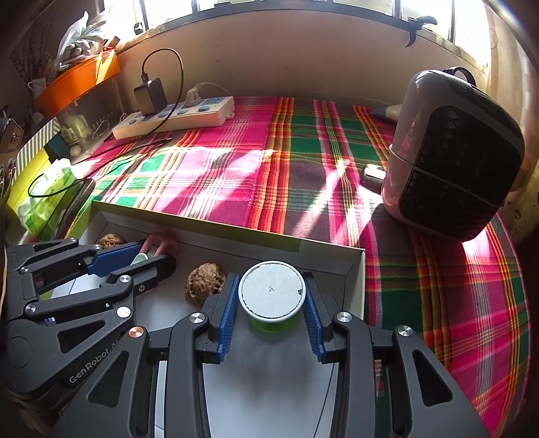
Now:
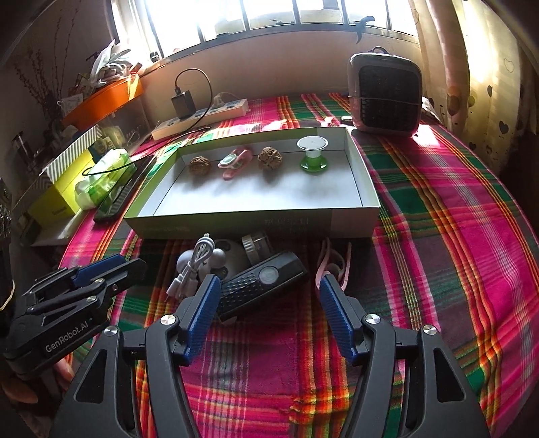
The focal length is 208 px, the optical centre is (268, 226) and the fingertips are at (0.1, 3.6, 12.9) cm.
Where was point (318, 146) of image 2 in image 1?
[281, 311]
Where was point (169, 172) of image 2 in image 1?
[80, 240]
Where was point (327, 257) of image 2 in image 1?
out of view
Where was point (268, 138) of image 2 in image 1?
[212, 232]
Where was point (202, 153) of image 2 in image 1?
[121, 218]
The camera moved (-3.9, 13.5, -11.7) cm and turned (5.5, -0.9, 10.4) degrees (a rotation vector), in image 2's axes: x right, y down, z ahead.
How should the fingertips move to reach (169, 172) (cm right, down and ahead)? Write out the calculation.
Match in image 1: (80, 240)
Lens distortion: too large to triangulate
Depth by eye ~ 25.7 cm
Right of the camera ~ -13.6 cm
Down from the camera ~ -7.4 cm
Offset = (right, down, depth) - fingertips = (-13.6, -7.4, 25.7) - (0.1, 3.6, 12.9) = (-13.7, -11.0, 12.8) cm
Between the fingers? no
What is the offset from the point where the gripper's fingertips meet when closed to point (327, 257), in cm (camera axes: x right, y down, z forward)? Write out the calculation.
Match in image 1: out of view, so can't triangulate
Depth by eye ~ 13.8 cm
Right of the camera ~ 4.1 cm
Down from the camera ~ 2.1 cm
Offset = (right, down, depth) - fingertips = (4.1, 2.1, 13.8) - (0.1, 3.6, 12.9) = (4.0, -1.5, 0.9) cm
Between the fingers? maybe
